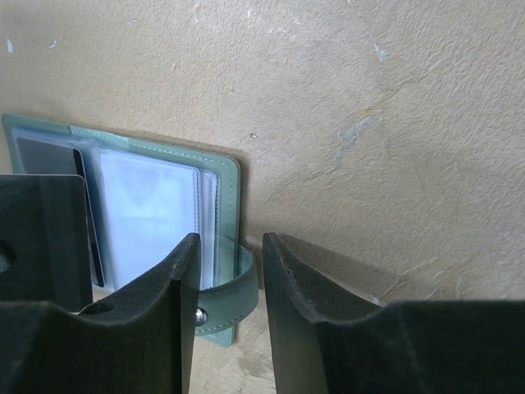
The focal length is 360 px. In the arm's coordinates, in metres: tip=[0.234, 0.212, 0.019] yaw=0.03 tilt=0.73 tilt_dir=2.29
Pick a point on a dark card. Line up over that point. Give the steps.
Dark card: pixel (28, 238)
Spot straight below the gripper: (239, 233)
Gap right in the picture ~ -0.100 m
Gap up in the picture ~ -0.011 m
Picture right, in the arm's axes = (cos(yaw), sin(yaw)) = (cos(0.03), sin(0.03)) = (1.000, 0.030)
Picture up, in the arm's axes = (-sin(yaw), cos(yaw)) = (-0.030, 1.000)
Move = gap right * picture right + gap up * picture up = -0.100 * (1.000, 0.030) + (-0.011) * (-0.030, 1.000) = (-0.100, -0.014) m
Target = tip + move = (0.234, 0.212) + (-0.100, -0.014) = (0.134, 0.198) m
Distance to move = sqrt((-0.100)**2 + (-0.014)**2) = 0.101 m
Already lined up (within 0.02 m)? 0.101 >= 0.02, so no
